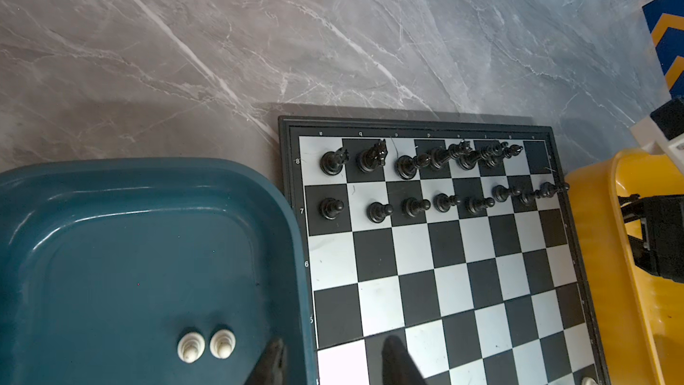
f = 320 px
Splitting the image down the middle, would the left piece hold more or less of the board at (x=475, y=286) than the right piece?
[a] more
[b] less
Answer: b
To keep the part of the board at (x=475, y=286) in view, which half of the photo should you cover, the right or left?
[a] left
[b] right
Answer: a
If the dark blue plastic tray at (x=61, y=271) slid sideways at a constant speed, which way, right or left, would get it out of the photo sooner?
[a] left
[b] right
Answer: a
If the arm reached for the image centre instead of the dark blue plastic tray at (x=61, y=271), which way would it be off from the dark blue plastic tray at (x=61, y=271), left or right?
[a] left
[b] right
Answer: b
